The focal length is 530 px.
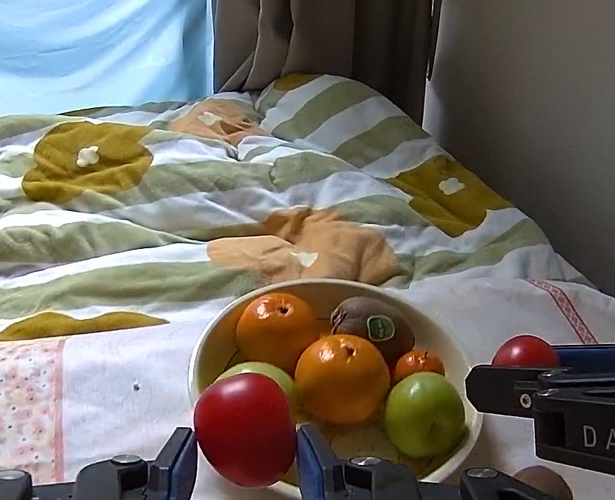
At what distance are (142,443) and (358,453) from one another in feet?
0.46

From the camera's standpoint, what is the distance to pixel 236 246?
79.0 cm

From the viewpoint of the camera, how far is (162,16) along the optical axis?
1.37 meters

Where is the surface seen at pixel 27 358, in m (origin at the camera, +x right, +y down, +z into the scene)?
(-0.215, 0.080, 0.365)

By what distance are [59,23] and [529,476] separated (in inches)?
58.61

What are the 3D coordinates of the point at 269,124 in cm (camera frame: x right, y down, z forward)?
(-8.5, -29.6, 123.4)

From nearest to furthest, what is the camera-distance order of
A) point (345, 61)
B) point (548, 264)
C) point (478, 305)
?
point (478, 305)
point (548, 264)
point (345, 61)

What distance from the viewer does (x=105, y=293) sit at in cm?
69.0

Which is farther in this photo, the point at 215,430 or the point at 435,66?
the point at 435,66

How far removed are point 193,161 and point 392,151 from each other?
1.428 ft

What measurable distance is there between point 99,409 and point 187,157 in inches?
25.39

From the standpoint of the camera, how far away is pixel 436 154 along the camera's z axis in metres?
1.10

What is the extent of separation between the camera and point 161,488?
101 millimetres

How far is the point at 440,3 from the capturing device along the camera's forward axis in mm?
1359

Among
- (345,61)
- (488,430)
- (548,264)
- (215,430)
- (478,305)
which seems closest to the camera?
(215,430)

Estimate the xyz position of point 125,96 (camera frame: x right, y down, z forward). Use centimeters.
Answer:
(-51.0, -45.5, 143.3)

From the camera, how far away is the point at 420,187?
1023 millimetres

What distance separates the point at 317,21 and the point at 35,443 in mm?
1174

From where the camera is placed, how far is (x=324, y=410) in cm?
32.3

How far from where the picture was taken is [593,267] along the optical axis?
1.01 metres

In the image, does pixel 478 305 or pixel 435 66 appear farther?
pixel 435 66

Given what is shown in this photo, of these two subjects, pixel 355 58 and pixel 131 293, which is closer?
pixel 131 293

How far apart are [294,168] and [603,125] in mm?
631
